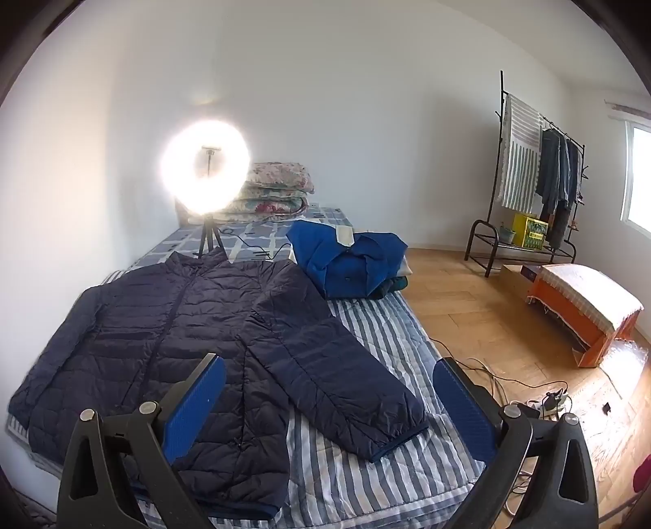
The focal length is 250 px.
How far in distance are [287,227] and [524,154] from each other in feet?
6.374

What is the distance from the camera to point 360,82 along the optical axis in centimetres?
142.0

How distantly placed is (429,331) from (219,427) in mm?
973

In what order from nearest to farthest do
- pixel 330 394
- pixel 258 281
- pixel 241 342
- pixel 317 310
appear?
pixel 330 394, pixel 241 342, pixel 317 310, pixel 258 281

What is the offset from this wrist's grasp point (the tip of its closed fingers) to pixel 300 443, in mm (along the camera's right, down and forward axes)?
(-41, 199, 174)

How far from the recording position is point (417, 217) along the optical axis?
194.9 centimetres

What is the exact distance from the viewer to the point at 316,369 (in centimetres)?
41.3

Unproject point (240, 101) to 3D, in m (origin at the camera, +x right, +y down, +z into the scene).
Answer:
(-0.624, -1.272, 1.377)

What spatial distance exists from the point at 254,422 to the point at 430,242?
82.36 inches

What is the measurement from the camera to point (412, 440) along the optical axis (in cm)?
30.2

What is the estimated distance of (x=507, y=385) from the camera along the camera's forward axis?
72.9cm

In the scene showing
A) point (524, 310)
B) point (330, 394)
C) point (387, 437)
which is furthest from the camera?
point (524, 310)

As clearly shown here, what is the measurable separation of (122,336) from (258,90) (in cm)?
176.3

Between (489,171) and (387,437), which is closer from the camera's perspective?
(387,437)

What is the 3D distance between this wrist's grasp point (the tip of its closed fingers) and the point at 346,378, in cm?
29.8

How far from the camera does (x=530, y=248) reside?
1.652 metres

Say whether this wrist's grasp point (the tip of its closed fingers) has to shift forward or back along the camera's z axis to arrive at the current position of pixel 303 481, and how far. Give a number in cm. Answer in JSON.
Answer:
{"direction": "forward", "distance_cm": 12.0}

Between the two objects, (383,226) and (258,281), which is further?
(383,226)

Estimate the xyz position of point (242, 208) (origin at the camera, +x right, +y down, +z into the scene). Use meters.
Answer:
(-0.481, -0.402, 1.308)

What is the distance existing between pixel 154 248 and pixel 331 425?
1.064 m

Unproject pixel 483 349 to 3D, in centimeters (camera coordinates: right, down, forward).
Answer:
(69.7, 31.1, 93.3)

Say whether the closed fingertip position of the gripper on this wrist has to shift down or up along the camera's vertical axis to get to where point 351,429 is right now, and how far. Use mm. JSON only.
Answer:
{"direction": "down", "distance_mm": 179}

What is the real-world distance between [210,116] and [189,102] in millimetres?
316

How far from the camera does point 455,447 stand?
281mm

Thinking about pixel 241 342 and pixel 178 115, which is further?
pixel 178 115

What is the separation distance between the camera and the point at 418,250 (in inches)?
79.18

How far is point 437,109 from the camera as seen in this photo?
1.535m
